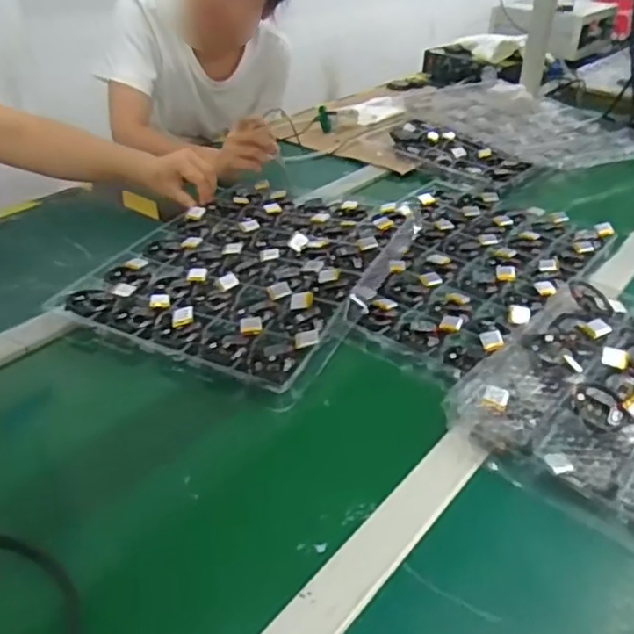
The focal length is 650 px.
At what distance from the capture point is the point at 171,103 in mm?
1328

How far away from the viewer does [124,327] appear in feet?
2.297

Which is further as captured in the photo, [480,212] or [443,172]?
[443,172]

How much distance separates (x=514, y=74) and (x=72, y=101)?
1.060 meters

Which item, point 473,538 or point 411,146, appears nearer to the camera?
point 473,538

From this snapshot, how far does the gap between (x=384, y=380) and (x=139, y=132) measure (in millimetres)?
637

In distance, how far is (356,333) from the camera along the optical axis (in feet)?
2.328

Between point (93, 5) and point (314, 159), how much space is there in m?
0.656

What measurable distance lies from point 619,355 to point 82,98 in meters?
1.329

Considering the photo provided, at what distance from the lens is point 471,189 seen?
3.494 ft

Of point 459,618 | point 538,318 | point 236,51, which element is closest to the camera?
point 459,618

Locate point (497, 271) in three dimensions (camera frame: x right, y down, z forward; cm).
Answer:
(23.0, -5.8, 83.1)

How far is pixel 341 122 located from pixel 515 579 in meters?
1.043

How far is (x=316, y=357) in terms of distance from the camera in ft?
2.211

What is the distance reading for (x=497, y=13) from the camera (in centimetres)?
195.9

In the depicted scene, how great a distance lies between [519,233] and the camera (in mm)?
932

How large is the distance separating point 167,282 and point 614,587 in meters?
0.554

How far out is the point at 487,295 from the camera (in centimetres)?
79.5

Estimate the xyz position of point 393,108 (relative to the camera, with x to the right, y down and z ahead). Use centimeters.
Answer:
(16.6, -45.2, 141.4)

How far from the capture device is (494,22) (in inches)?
78.60

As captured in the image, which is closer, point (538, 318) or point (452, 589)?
point (452, 589)

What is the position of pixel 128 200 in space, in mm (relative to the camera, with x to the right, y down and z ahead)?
(-290, -179, 1004)

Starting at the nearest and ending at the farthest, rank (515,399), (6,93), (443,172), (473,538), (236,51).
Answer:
(473,538), (515,399), (443,172), (236,51), (6,93)
